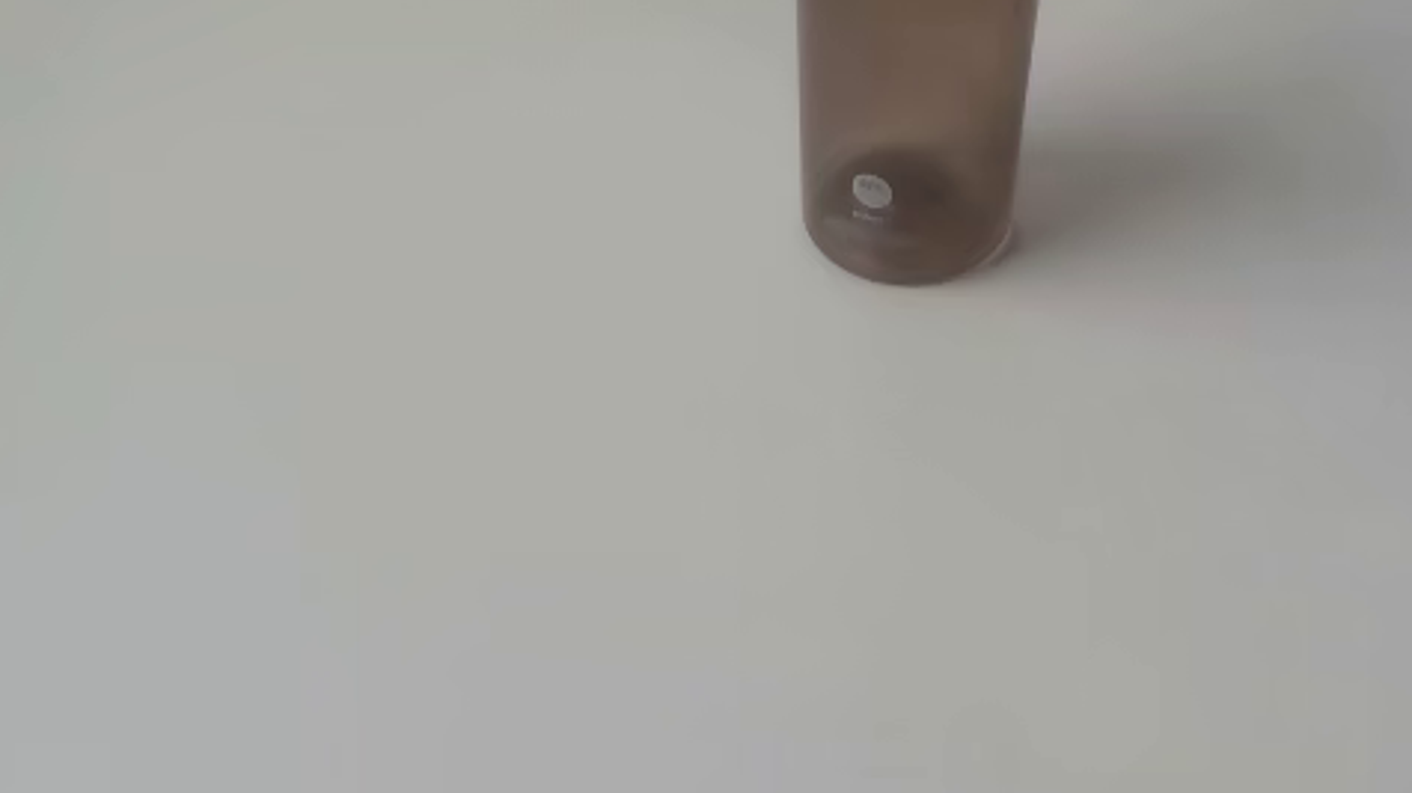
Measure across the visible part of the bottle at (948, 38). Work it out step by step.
Actual size: about 5.8 cm
Endpoints: (798, 38), (1032, 38)
Size in pixels = 1032 - 798 = 234 px
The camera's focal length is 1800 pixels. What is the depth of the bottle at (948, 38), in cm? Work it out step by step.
Depth = focal length * actual size / size in pixels = 1800 * 5.8 / 234 = 44.6 cm
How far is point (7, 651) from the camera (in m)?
0.431
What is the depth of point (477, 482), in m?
0.459
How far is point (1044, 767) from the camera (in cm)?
39.9
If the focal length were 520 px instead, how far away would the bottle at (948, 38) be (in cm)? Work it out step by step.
Depth = focal length * actual size / size in pixels = 520 * 5.8 / 234 = 12.9 cm
